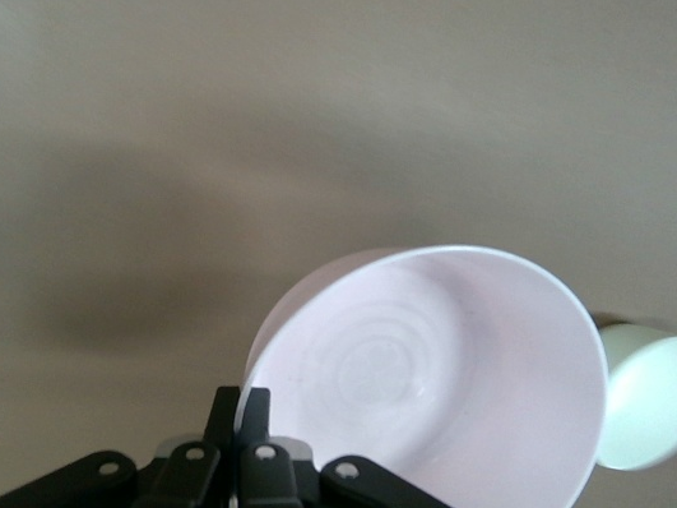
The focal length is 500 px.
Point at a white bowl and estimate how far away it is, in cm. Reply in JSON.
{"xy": [639, 397], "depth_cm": 35.9}
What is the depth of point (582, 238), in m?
0.35
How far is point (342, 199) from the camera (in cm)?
29.8
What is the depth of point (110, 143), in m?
0.26
